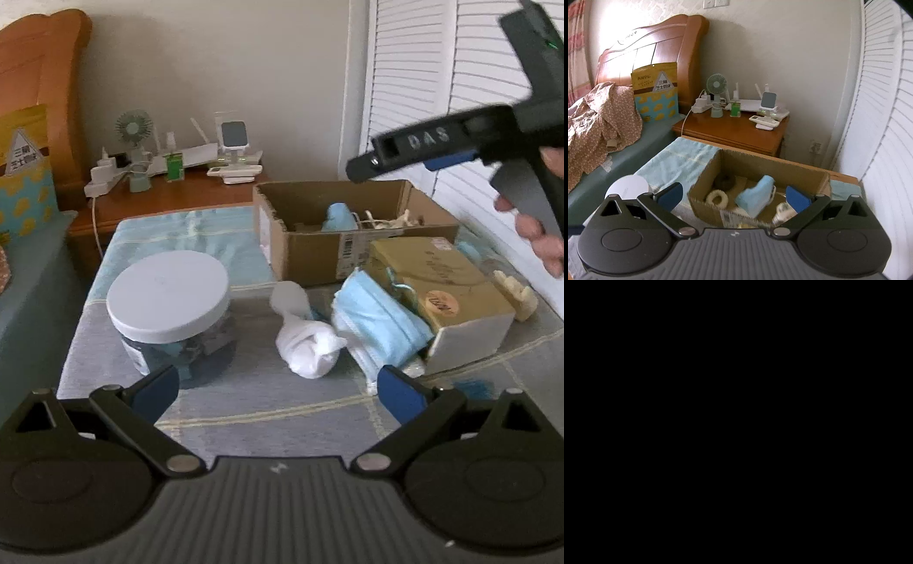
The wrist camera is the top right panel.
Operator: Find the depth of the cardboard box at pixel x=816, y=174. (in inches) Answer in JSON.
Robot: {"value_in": 11.0}
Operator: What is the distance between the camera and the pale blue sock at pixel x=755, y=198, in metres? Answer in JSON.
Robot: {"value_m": 0.270}
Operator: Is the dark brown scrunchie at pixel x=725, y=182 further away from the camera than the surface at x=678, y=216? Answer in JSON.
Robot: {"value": true}
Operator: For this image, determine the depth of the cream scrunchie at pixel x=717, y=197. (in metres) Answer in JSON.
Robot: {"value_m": 0.298}
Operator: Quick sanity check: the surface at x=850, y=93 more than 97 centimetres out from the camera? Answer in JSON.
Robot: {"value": false}
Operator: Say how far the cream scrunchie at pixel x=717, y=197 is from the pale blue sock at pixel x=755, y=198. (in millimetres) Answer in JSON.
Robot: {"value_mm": 75}
